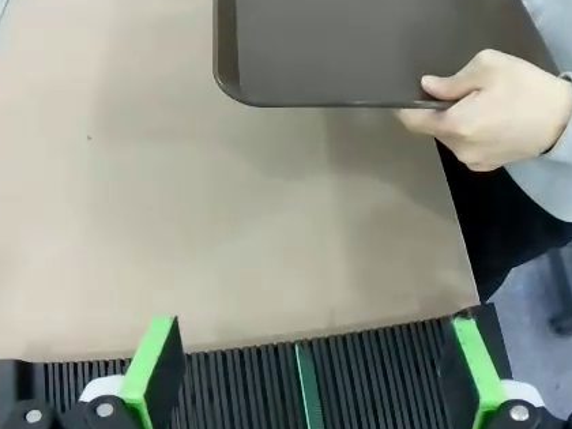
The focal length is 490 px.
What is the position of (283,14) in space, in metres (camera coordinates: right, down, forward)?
(-0.003, -0.166, 0.381)

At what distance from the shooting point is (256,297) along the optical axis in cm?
47.7

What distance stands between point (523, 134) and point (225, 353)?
0.31m

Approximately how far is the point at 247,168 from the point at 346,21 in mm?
210

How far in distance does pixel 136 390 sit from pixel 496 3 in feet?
1.52

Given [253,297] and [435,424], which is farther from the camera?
[253,297]

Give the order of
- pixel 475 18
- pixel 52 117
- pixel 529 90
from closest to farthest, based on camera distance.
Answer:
1. pixel 529 90
2. pixel 475 18
3. pixel 52 117

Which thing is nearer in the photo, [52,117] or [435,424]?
[435,424]

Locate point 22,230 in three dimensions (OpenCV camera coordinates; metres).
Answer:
(-0.296, 0.021, 0.493)

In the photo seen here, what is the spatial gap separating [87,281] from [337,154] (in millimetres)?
305

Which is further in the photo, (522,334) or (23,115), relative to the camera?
(522,334)

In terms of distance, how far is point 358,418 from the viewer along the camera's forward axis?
41.4cm

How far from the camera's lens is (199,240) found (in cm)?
49.9

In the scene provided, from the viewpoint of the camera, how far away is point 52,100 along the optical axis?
0.57 m

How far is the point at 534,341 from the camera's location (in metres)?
1.31

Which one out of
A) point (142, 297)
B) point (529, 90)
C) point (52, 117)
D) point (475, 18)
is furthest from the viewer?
point (52, 117)

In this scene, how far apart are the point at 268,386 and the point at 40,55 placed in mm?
531

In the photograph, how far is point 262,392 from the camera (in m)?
0.42

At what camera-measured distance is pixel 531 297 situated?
137.2cm

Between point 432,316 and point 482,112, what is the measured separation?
0.24m

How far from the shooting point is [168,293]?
1.556 feet

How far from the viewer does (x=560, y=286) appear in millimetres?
1357

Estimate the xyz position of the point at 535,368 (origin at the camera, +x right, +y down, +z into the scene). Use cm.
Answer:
(73.8, 46.7, 127.4)
